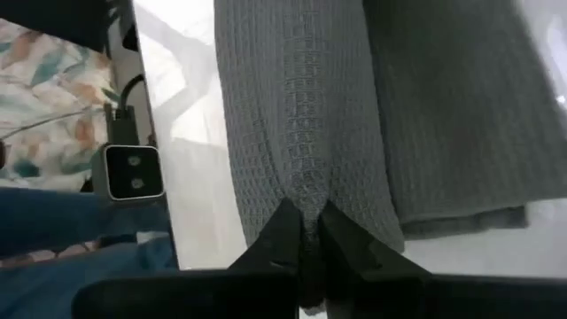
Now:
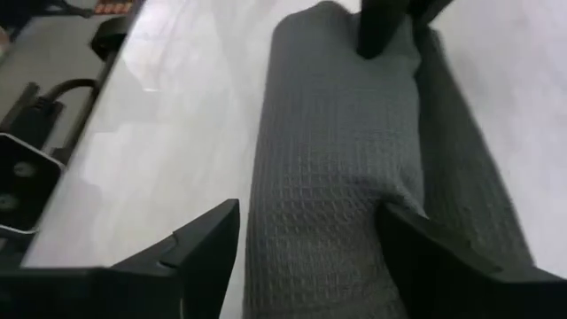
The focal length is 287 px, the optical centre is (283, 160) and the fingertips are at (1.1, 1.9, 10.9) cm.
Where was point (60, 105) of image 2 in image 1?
[131, 108]
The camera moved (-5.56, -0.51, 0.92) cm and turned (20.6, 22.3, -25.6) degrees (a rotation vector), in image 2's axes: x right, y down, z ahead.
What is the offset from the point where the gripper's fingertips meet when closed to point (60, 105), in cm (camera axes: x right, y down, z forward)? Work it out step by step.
Match in image 1: (131, 108)
Lens distortion: small
With the camera's turn undone = (131, 108) rotated by (-20.6, -22.3, 25.6) degrees = (-12, 103)
Disparity in x = -12 - 60 = -72 px
Pixels from centre = -12 - 283 = -295 px
Depth = (focal length * move right - pixels from centre * move ahead) / disparity = (287 * (-5.56) - (-295) * 0.92) / (-72) = (-1595.72 - (-271.4)) / (-72) = -1324.32 / (-72) = 18.4 cm
Right of the camera: about -14.5 cm
Down from the camera: about -3.6 cm
Offset = (right, down, depth) - fingertips = (-14.5, -3.6, 18.4) - (1.1, 1.9, 10.9) = (-15.6, -5.5, 7.5) cm
Would closing now pinch that exact spot? no
